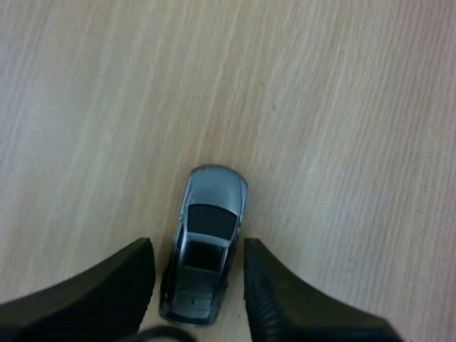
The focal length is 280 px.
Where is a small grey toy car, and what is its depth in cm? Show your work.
Pixel: (207, 236)
Edge pixels: (184, 324), (224, 167)
Size in the image = sqrt((224 - 184)**2 + (324 - 167)**2) = 162 px
True size ~ 6.4 cm
Depth = focal length * true size / size in the image = 280 * 6.4 / 162 = 11.1 cm
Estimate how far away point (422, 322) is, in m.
0.135
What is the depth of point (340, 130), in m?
0.133
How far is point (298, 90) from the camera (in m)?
0.132
